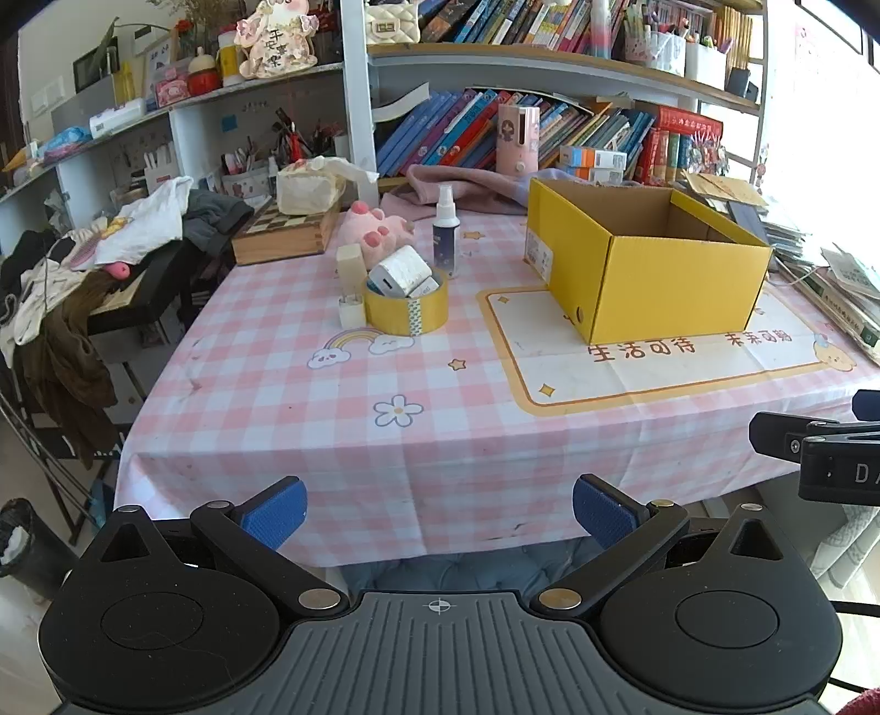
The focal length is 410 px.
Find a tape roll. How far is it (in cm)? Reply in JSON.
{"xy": [395, 316], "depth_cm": 40.3}
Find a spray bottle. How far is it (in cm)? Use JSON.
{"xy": [447, 224], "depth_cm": 46.3}
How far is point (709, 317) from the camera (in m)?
0.395
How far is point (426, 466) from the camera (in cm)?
32.5
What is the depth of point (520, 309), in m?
0.450
